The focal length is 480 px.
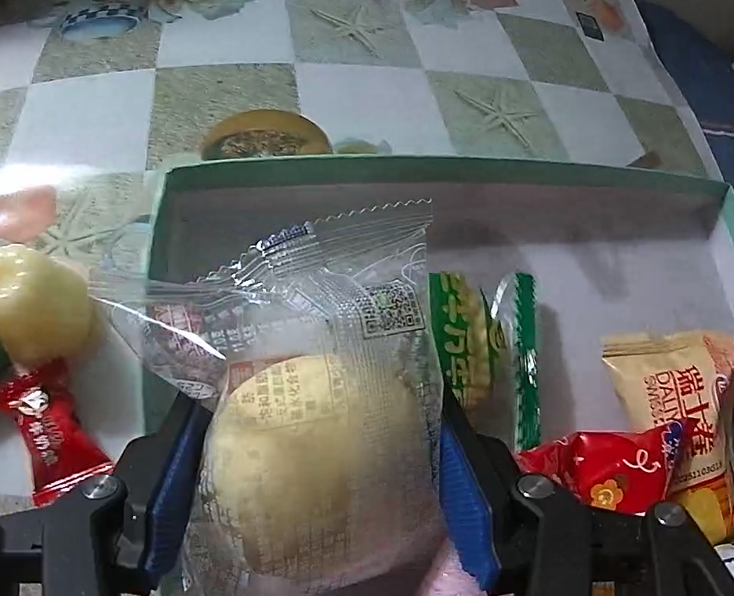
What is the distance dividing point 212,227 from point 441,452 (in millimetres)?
109

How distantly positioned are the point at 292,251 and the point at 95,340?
0.288 feet

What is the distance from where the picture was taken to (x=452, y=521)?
9.0 centimetres

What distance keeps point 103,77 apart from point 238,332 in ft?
0.57

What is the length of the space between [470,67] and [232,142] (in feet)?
0.45

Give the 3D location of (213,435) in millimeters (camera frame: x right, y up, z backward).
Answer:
(-31, -28, -92)

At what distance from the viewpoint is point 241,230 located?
16.5cm

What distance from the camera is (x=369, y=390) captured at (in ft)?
0.31

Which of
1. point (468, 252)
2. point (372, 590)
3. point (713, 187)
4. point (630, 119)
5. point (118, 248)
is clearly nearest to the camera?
point (372, 590)

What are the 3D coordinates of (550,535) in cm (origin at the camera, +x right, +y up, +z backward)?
(3.0, -3.8, -6.7)

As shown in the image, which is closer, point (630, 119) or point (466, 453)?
point (466, 453)

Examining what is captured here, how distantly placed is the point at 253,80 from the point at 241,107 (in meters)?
0.02

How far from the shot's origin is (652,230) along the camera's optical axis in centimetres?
22.1

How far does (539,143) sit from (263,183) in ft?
0.48

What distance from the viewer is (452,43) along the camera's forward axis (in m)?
0.24

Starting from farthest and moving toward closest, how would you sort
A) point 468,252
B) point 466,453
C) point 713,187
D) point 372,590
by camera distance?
point 713,187
point 468,252
point 372,590
point 466,453

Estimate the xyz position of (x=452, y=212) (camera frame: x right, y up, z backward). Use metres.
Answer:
(0.035, 0.034, -0.189)

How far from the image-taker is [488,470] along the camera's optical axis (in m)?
0.09

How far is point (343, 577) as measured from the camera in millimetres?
97

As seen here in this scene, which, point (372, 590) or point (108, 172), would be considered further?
point (108, 172)

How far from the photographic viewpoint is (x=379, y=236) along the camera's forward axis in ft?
0.38

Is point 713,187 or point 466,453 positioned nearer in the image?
point 466,453

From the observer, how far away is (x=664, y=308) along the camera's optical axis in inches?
8.14
